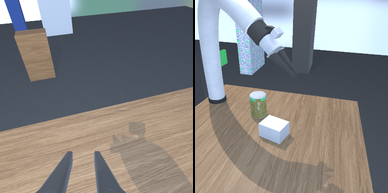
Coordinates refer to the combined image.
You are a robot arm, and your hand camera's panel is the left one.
Can you tell if the point at [63, 102] is more than 200 centimeters away from the camera? (Y/N) Answer: N.
How do the point at [191, 180] and the point at [50, 64] compare, which is closer to the camera? Answer in a sentence. Answer: The nearer one is the point at [191, 180].
Depth reading at the point at [0, 97]? Tell me briefly. Answer: Around 165 centimeters.
farther from camera: the point at [191, 65] than the point at [118, 137]? (Y/N) Answer: Y.
Not the pixel distance, the real one: how far is the point at [191, 180] from the point at [63, 102]? Tell me briefly. Answer: Looks like 139 centimeters.
the depth at the point at [170, 59]? Answer in a sentence. Answer: The point at [170, 59] sits about 230 centimeters away.
